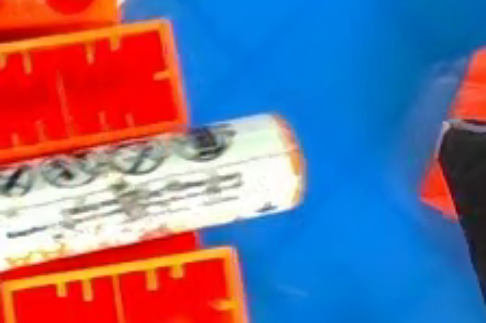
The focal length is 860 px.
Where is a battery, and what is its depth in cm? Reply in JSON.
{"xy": [103, 198], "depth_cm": 12.0}
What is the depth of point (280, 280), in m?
0.141
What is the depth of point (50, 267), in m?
0.125
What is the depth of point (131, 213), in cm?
12.1
